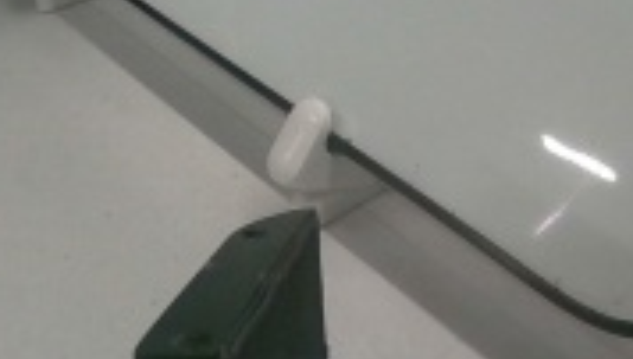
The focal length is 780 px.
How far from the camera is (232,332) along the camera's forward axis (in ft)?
0.24

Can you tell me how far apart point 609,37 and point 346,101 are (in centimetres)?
7.0

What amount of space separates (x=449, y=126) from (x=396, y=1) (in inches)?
1.40

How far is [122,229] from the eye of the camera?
225 mm

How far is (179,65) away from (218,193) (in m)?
0.07

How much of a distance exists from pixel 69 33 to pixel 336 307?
0.571 ft

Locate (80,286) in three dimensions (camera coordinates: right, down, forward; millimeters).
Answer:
(-58, 27, 211)

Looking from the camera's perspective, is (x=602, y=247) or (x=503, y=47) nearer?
(x=602, y=247)

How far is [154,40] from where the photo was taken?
0.983 feet

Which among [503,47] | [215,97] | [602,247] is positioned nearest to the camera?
[602,247]

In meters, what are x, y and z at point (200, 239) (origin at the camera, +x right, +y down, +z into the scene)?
(-0.030, 0.016, 0.217)

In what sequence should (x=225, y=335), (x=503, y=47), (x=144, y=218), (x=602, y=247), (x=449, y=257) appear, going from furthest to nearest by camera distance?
(x=144, y=218) > (x=449, y=257) > (x=503, y=47) > (x=602, y=247) > (x=225, y=335)

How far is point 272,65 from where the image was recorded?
0.708 ft

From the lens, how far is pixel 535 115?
15.7cm

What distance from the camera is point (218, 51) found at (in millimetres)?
232

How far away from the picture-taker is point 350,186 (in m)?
0.21

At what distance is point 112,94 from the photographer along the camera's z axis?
0.907ft

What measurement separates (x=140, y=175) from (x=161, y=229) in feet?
0.09

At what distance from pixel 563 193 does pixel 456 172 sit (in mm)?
27

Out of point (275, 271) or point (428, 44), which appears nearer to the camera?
point (275, 271)

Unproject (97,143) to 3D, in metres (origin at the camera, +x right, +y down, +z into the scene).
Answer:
(-0.065, -0.010, 0.256)

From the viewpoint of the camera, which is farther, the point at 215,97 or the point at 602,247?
the point at 215,97

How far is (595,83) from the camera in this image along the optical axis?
0.15m
